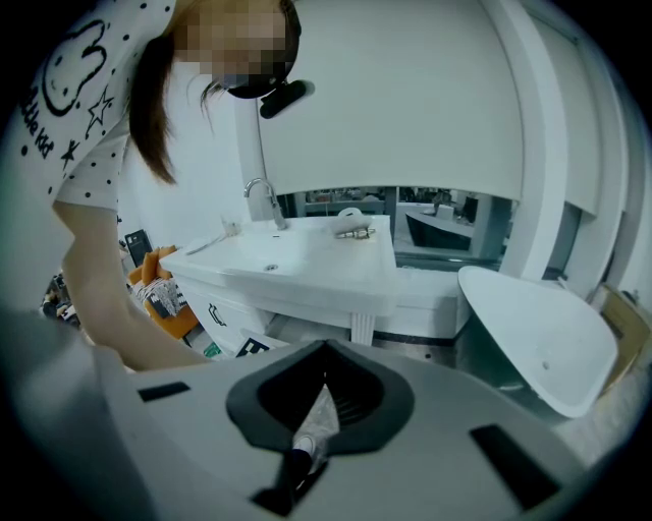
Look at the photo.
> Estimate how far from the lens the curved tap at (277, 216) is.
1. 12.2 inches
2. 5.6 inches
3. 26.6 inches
3
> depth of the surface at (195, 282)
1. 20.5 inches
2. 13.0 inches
1
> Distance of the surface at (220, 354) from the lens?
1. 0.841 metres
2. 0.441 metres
1
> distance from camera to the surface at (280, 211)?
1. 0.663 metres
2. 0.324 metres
1
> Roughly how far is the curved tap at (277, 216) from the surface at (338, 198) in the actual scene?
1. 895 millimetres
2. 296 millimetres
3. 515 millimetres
1
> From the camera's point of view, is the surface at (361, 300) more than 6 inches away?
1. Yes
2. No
1
